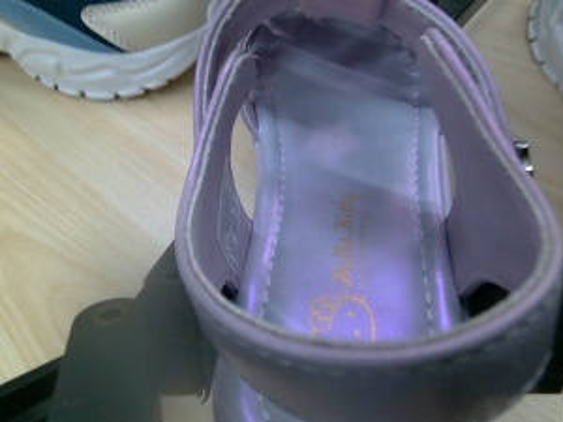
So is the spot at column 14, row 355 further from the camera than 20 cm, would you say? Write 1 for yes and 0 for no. 0
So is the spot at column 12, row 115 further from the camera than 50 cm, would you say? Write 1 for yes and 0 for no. 0
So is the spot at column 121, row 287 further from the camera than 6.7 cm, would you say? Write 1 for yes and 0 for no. 1
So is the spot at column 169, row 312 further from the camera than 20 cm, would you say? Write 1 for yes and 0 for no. 0
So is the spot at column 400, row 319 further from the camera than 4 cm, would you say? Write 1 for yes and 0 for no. 1
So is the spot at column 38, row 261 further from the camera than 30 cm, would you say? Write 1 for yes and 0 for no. 0
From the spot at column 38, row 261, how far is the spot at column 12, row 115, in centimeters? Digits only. 9.6
